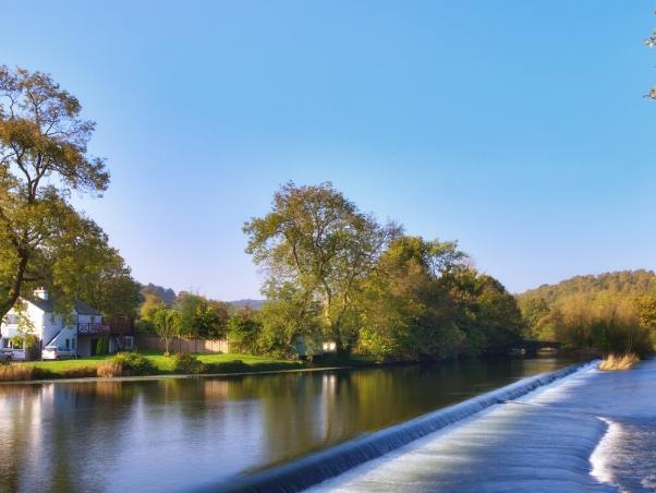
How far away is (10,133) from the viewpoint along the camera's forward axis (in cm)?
3419

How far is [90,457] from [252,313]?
4028 cm

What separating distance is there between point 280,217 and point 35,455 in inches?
1542

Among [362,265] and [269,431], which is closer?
[269,431]

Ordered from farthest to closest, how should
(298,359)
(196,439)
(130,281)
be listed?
1. (130,281)
2. (298,359)
3. (196,439)

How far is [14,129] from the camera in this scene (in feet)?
112

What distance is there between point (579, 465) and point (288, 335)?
3847 centimetres

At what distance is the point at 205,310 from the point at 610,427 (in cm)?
4233

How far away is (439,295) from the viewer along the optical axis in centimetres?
7322

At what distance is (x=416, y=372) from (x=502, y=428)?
3114cm

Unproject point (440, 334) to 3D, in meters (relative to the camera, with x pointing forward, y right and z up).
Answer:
(72.02, 11.96, -9.29)

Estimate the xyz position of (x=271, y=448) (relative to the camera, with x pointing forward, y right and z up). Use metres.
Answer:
(17.05, -1.38, -5.02)

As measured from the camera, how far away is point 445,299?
73.1m

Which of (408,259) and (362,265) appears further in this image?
(408,259)

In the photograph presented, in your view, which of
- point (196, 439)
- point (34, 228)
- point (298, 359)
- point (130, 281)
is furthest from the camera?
point (130, 281)

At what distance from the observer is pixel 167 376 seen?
128 feet

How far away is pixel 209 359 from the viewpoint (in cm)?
4659

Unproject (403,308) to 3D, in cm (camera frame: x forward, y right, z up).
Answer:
(6484, 721, -585)

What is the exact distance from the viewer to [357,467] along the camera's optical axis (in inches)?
614

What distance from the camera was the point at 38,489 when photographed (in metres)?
12.8

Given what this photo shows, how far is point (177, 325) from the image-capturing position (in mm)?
57285

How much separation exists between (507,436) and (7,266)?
2573 centimetres

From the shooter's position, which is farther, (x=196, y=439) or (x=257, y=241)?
(x=257, y=241)
